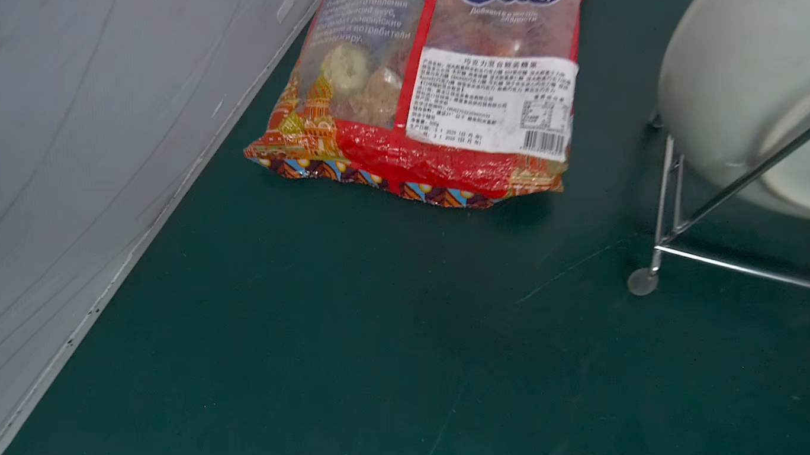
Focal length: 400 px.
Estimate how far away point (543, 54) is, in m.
0.244
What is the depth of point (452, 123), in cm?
24.5
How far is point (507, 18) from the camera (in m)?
0.255
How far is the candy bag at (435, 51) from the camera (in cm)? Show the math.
Real size ~ 18.3 cm
Endpoints: (309, 30), (575, 75)
Size in pixels = sqrt((575 - 309)**2 + (75 - 30)**2) = 270 px
Distance = focal length * real size / size in pixels = 400 * 18.3 / 270 = 27.1 cm
